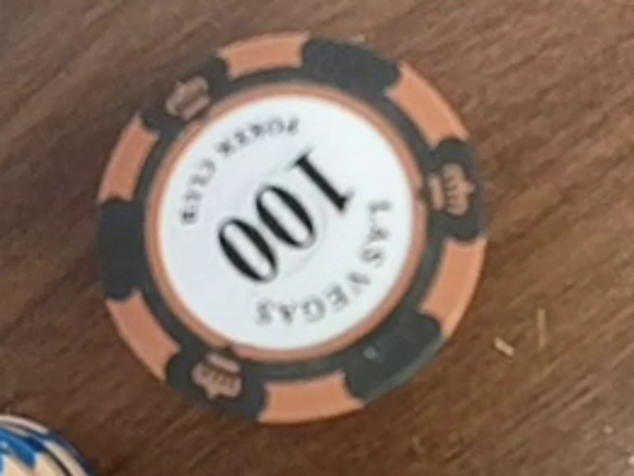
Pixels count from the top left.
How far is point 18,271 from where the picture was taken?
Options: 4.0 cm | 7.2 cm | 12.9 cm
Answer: 12.9 cm
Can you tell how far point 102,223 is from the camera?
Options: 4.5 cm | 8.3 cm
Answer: 8.3 cm
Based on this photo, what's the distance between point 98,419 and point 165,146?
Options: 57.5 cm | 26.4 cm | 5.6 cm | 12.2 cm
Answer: 5.6 cm
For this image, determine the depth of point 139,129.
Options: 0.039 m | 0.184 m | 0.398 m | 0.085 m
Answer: 0.085 m
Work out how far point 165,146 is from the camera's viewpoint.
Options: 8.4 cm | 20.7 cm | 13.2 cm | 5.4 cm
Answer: 8.4 cm
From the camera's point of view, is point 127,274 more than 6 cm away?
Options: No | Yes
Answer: Yes
